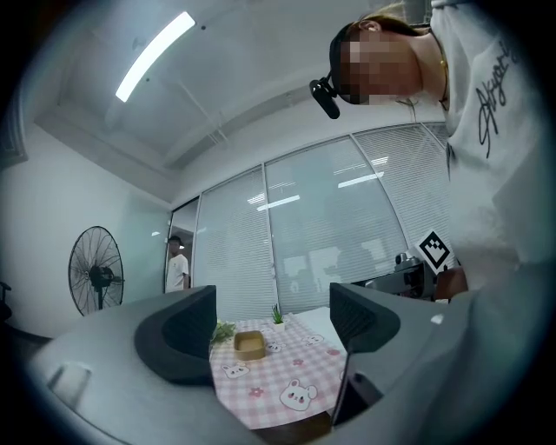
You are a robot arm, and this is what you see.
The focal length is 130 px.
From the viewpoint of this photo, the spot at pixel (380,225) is eighty-eight centimetres away.
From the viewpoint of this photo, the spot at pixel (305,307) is ninety centimetres away.
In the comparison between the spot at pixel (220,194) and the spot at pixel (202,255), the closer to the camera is the spot at pixel (202,255).
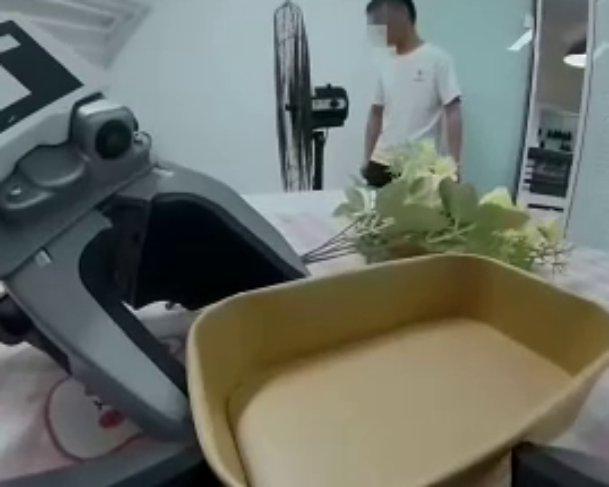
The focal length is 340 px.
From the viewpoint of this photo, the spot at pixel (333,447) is eleven centimetres away.
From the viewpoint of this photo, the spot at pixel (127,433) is thirteen centimetres away.
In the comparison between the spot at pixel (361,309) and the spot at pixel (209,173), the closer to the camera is the spot at pixel (361,309).
